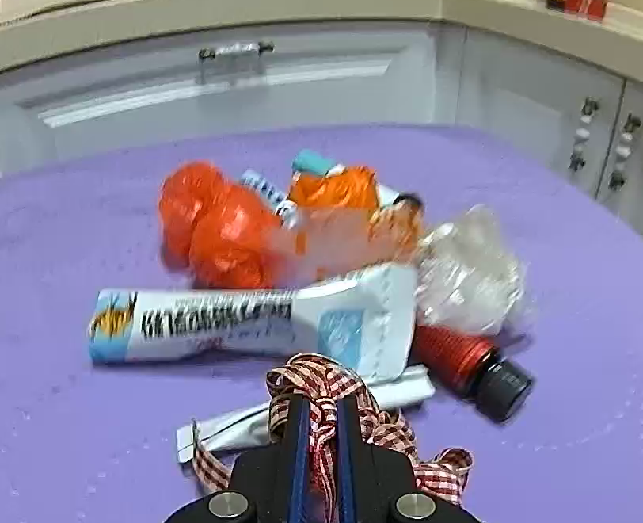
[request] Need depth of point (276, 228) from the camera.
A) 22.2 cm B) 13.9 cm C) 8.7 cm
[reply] A
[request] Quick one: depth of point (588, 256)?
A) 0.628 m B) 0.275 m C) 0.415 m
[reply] B
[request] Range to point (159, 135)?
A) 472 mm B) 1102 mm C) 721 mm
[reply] C
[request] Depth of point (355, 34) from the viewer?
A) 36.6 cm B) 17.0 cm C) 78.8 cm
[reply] C
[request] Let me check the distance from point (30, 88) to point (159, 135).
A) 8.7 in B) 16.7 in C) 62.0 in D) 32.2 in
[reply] A
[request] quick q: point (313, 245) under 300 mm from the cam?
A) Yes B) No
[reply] A
